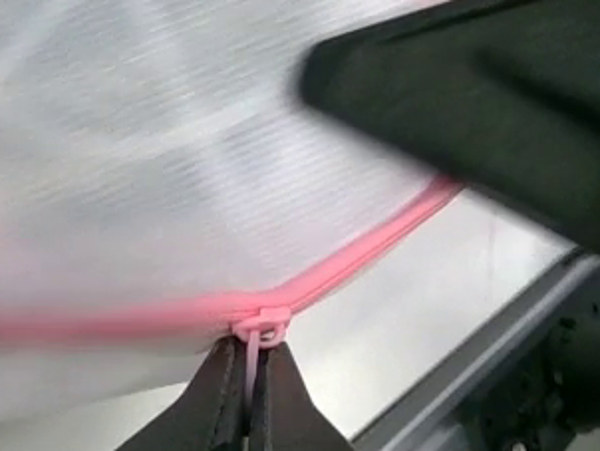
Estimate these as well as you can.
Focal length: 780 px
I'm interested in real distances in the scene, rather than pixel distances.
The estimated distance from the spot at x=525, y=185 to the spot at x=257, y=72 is 5.9 cm.
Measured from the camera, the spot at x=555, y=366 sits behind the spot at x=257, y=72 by 27.8 cm.
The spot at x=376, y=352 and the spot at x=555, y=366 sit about 13.6 cm from each other.
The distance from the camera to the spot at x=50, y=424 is 24.4 cm.
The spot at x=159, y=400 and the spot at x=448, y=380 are 17.5 cm apart.
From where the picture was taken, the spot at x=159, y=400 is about 27.3 cm away.
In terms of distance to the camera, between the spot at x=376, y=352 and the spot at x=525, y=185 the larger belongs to the spot at x=376, y=352.
